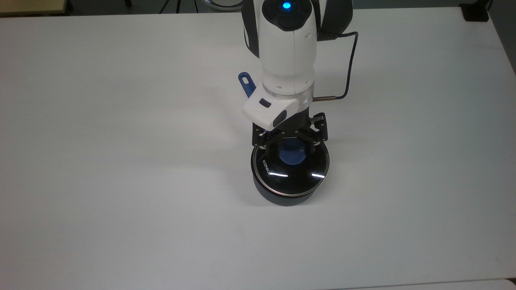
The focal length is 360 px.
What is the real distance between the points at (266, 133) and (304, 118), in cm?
11.3
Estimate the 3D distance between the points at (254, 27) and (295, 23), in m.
0.09
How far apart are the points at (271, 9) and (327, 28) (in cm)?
13.1
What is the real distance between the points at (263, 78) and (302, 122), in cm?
11.6
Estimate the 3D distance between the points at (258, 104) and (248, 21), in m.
0.13
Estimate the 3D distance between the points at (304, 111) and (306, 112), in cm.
0.8
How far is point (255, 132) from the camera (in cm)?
68.8
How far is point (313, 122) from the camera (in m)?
0.68
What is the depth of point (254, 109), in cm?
58.1
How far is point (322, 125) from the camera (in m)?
0.68
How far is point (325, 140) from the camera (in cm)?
71.6
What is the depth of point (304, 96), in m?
0.58
